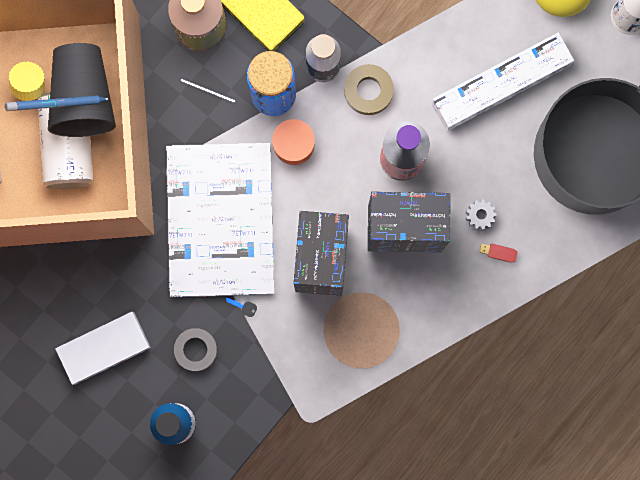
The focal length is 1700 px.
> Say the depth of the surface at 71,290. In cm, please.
Around 227 cm.
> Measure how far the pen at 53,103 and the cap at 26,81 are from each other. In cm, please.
It's about 12 cm.
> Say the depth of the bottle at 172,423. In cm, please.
It's about 213 cm away.
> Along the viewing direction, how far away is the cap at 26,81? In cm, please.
Approximately 222 cm.
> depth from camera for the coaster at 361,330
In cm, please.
It's 226 cm away.
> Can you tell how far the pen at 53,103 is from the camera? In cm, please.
212 cm from the camera.
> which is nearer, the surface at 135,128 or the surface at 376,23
The surface at 135,128, I think.
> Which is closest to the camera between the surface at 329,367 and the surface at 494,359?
Closer: the surface at 329,367
